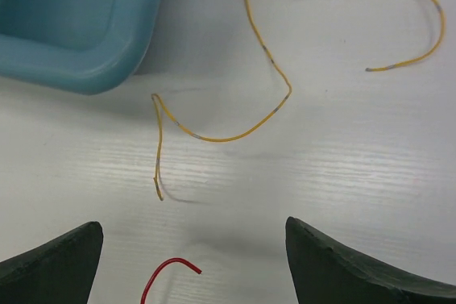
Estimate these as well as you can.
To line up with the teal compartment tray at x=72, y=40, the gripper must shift left.
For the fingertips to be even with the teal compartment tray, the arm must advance 15.6 cm.
